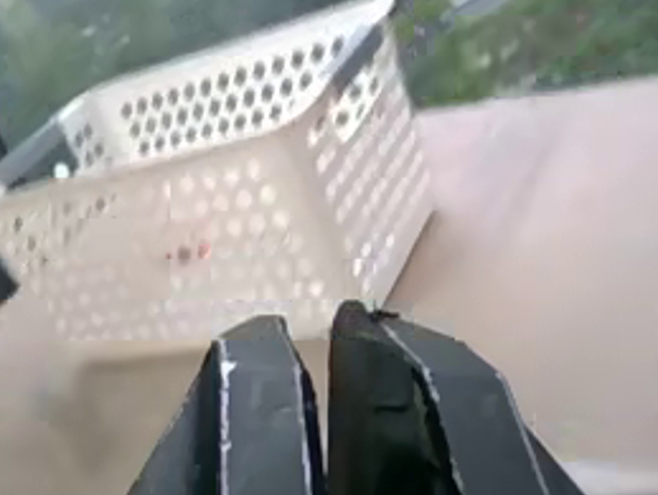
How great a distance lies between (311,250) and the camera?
20.05 inches

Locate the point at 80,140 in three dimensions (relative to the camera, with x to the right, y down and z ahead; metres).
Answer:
(-0.170, -0.073, 0.674)

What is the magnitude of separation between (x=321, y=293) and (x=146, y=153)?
0.225 metres

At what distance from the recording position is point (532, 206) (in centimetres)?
56.6

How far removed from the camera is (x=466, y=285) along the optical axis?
520 millimetres

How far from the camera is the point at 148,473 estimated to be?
0.072 meters

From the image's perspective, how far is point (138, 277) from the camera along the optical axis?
0.568m

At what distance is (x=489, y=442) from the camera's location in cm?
7.2

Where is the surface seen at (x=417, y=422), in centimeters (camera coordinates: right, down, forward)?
(0.7, 1.3, 7.5)

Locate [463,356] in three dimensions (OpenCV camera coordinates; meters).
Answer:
(0.011, 0.009, 0.084)

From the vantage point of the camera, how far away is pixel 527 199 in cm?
57.6

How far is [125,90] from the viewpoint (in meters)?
0.678

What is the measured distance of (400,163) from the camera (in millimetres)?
562
